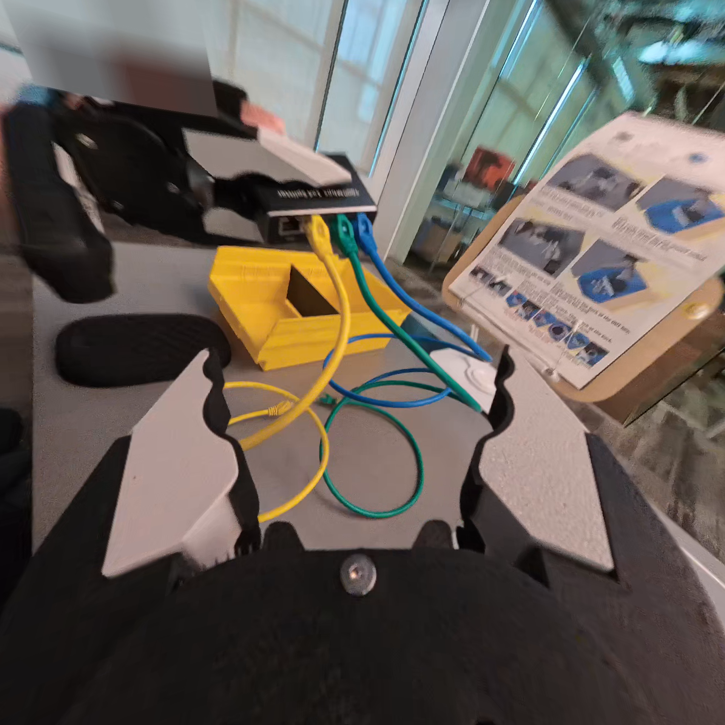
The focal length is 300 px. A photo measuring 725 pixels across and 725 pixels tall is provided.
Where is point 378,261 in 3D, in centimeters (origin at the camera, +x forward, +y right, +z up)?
(21.5, 1.1, 7.2)

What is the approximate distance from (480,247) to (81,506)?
0.64 meters

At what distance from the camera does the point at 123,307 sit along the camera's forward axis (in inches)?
17.93

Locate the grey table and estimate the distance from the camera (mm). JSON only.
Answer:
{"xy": [118, 412], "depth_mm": 331}

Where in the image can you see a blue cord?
(408,298)

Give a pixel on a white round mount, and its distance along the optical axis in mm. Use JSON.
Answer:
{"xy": [471, 372], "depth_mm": 652}

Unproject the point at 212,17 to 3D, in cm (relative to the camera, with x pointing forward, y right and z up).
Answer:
(198.3, -97.9, 224.9)

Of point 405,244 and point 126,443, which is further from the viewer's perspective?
point 405,244

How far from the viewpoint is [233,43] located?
2112mm

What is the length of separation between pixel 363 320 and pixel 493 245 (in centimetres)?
28.8

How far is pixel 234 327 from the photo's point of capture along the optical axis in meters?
0.46

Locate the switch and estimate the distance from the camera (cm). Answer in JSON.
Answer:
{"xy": [318, 202], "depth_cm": 20.6}

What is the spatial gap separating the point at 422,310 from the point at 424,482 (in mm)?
278

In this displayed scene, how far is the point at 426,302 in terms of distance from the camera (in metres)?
3.04

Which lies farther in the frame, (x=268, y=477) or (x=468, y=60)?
(x=468, y=60)

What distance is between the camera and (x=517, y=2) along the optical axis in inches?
102.79

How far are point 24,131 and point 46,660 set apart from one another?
0.24 metres

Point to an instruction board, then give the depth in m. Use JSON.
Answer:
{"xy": [596, 267], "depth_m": 0.464}

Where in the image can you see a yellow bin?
[290,313]

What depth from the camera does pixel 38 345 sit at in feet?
1.18

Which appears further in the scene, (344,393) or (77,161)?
(344,393)

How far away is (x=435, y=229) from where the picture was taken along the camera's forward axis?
3.73m

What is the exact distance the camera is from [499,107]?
3.81m
